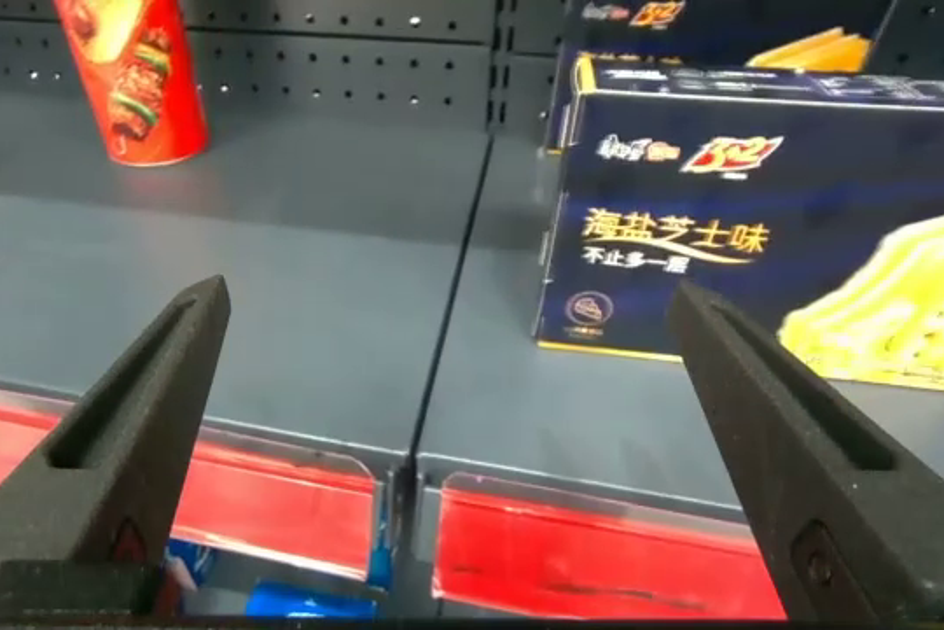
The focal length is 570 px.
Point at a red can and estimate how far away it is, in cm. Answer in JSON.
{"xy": [124, 34], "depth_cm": 31.5}
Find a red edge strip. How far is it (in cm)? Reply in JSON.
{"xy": [268, 506], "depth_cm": 20.5}
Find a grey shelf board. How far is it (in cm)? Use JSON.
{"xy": [32, 244], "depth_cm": 29.4}
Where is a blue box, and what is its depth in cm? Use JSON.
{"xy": [770, 184], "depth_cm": 17.6}
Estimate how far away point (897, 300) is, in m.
0.19
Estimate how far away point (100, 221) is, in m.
0.31
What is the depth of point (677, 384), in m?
0.22
